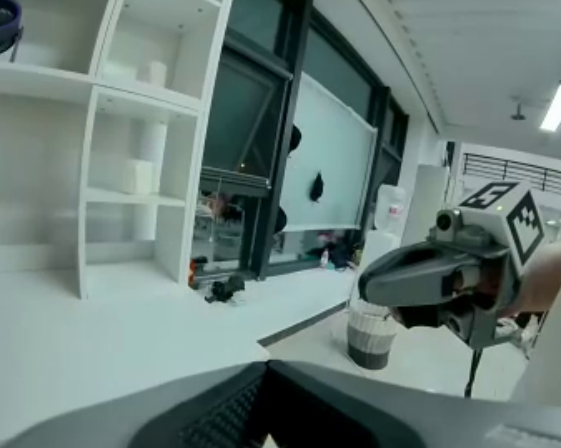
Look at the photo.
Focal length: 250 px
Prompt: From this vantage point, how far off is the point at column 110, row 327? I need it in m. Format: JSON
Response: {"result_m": 0.43}

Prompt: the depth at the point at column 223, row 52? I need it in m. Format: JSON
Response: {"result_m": 1.30}

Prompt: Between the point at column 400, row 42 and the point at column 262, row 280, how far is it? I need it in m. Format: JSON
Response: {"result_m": 2.68}

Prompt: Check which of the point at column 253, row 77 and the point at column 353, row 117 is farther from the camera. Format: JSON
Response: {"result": "point at column 353, row 117"}

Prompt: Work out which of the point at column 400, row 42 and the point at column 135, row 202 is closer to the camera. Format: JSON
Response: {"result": "point at column 135, row 202"}

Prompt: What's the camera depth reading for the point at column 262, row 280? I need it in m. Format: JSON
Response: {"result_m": 1.89}

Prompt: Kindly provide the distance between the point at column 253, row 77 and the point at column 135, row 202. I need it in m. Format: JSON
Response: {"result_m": 1.35}

